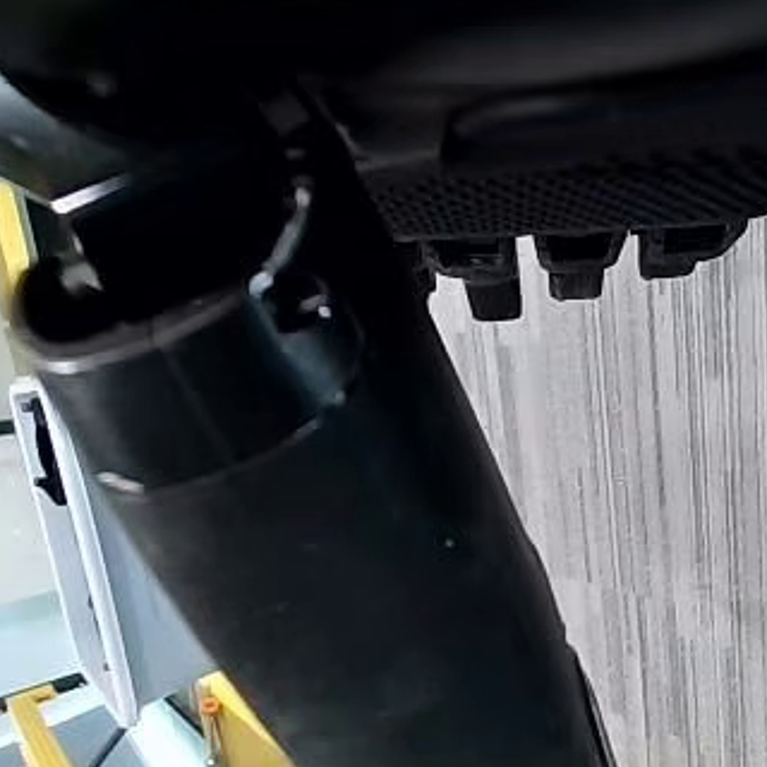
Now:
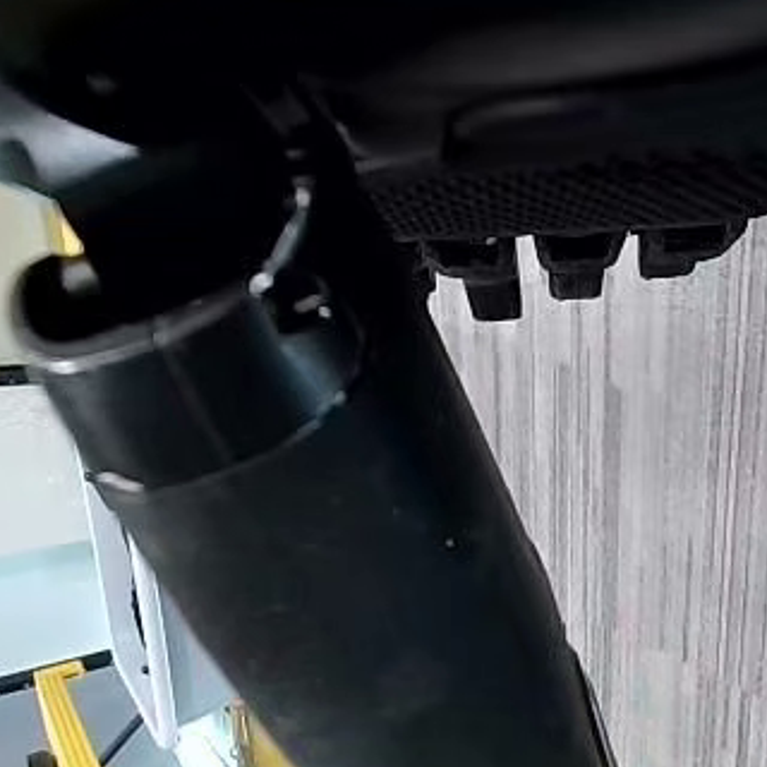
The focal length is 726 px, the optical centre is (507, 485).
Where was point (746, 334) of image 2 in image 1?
hidden
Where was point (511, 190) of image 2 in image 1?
on the gripper
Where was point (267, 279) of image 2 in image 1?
on the gripper
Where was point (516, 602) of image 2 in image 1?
on the gripper
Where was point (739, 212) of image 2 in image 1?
on the gripper
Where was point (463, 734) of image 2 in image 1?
on the gripper
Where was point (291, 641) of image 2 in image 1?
on the gripper
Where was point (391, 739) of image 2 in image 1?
on the gripper
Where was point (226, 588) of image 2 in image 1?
on the gripper
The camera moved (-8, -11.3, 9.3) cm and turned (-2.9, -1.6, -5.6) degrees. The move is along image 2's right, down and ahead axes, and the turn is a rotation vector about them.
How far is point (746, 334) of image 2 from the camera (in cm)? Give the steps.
In image 1: hidden, so can't triangulate
Depth: about 66.9 cm
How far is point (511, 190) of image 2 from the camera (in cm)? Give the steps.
In image 1: it moves with the camera, so can't triangulate
Depth: about 6.5 cm
